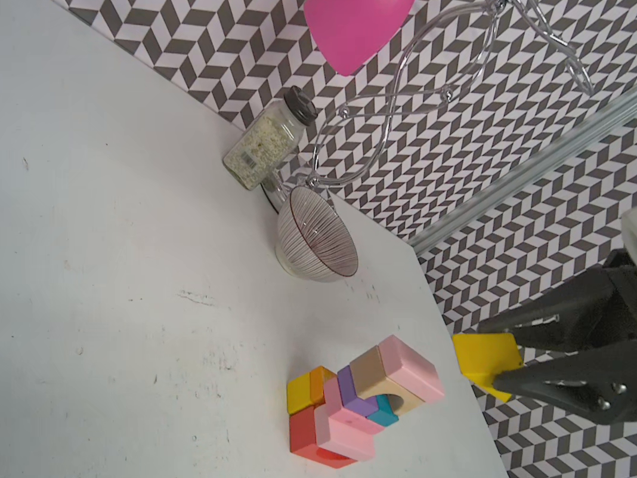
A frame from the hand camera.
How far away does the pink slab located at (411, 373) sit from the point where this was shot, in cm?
30.0 cm
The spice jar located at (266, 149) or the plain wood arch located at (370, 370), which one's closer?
the plain wood arch
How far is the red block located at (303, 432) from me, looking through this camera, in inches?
12.8 in
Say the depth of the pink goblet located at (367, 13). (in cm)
40.7 cm
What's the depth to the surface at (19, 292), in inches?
8.9 in
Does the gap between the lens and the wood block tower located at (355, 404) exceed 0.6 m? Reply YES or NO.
NO
